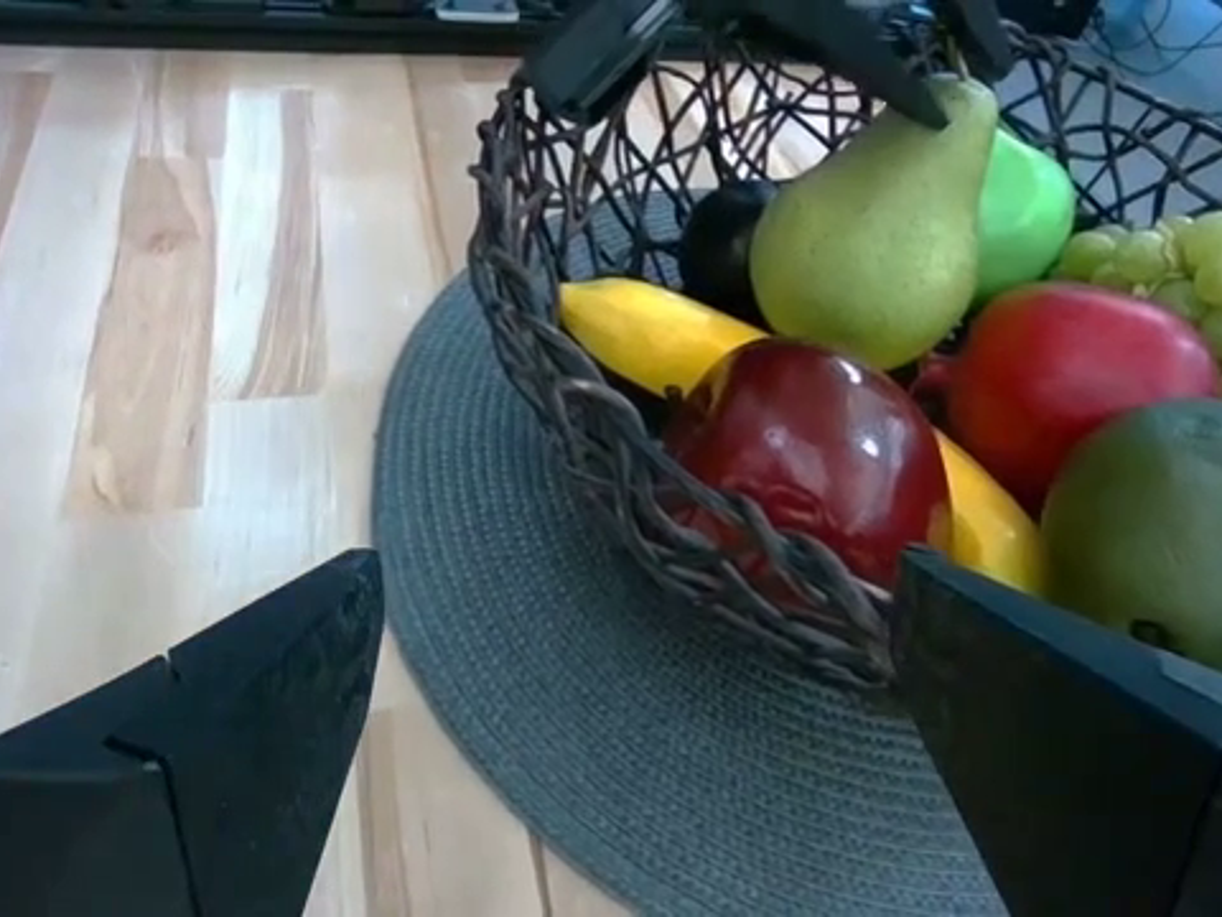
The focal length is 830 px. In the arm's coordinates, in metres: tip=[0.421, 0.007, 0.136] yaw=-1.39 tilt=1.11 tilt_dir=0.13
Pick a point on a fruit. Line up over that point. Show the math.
Fruit: pixel (1187, 520)
Spot straight below the gripper: (561, 899)
Error right in the image: about 0.137 m
Error up in the image: about 0.060 m
Image right, in the arm's axes = (cos(yaw), sin(yaw)) = (cos(-1.39), sin(-1.39)) = (0.180, -0.984)
Image up, in the arm's axes = (-sin(yaw), cos(yaw)) = (0.984, 0.180)
Move = error right * image right + error up * image up = 0.137 * (0.180, -0.984) + 0.060 * (0.984, 0.180) = (0.084, -0.124) m
Target = tip + move = (0.421, 0.007) + (0.084, -0.124) = (0.505, -0.117) m
Distance to move = sqrt(0.084^2 + (-0.124)^2) = 0.150 m
Lined up before moving (within 0.02 m)? 0.150 >= 0.02, so no
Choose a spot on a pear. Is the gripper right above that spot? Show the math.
Pear: pixel (866, 230)
Spot straight below the gripper: (561, 899)
Error right in the image: about 0.082 m
Error up in the image: about 0.166 m
Image right, in the arm's axes = (cos(yaw), sin(yaw)) = (cos(-1.39), sin(-1.39)) = (0.180, -0.984)
Image up, in the arm's axes = (-sin(yaw), cos(yaw)) = (0.984, 0.180)
Move = error right * image right + error up * image up = 0.082 * (0.180, -0.984) + 0.166 * (0.984, 0.180) = (0.178, -0.051) m
Target = tip + move = (0.421, 0.007) + (0.178, -0.051) = (0.599, -0.044) m
Distance to move = sqrt(0.178^2 + (-0.051)^2) = 0.185 m
Lined up (within 0.02 m)? 0.185 >= 0.02, so no
